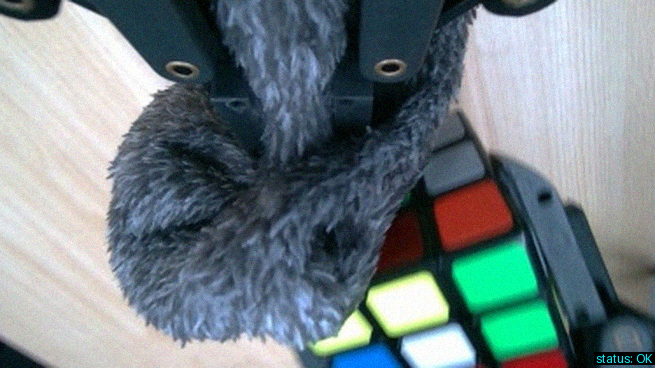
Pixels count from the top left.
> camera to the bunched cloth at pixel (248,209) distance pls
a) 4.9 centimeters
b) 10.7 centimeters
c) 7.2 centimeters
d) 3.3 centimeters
c
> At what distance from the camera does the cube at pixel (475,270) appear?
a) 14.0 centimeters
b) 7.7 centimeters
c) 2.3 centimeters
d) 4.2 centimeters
b
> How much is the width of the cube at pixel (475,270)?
1.5 centimeters
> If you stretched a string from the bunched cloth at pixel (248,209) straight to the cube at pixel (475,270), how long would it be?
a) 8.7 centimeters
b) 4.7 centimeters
b
